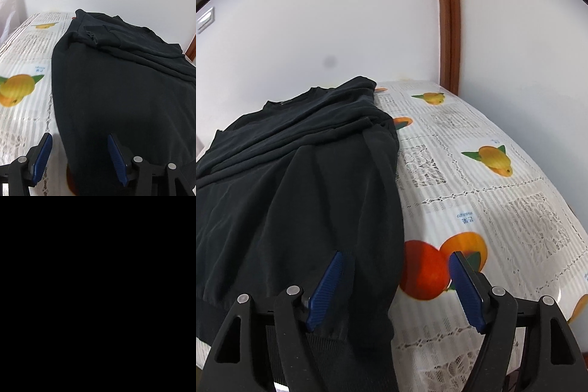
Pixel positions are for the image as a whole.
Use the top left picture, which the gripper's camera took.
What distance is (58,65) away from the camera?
0.552ft

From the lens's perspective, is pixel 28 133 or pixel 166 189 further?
pixel 28 133

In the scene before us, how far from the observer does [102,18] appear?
37.6 cm

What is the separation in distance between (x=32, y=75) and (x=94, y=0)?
452mm

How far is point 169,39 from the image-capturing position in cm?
56.2

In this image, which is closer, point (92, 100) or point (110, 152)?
point (110, 152)

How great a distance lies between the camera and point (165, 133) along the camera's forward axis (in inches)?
5.72

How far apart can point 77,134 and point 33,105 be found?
0.063 meters

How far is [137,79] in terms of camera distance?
0.669 ft

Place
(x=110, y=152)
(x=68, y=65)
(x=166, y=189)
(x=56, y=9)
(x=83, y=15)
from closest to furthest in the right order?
(x=166, y=189), (x=110, y=152), (x=68, y=65), (x=83, y=15), (x=56, y=9)

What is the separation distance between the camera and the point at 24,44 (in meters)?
0.201

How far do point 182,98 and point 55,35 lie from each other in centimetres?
31.4

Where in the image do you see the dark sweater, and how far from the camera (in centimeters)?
(131, 89), 18.1 centimeters

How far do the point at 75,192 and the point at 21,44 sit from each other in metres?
0.268

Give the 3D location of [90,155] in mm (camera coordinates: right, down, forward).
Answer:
(-7, 56, 109)

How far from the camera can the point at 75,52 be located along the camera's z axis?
7.79 inches

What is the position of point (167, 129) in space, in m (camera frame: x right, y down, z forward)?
(0.101, 0.043, 0.150)

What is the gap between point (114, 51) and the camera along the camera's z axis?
0.236m
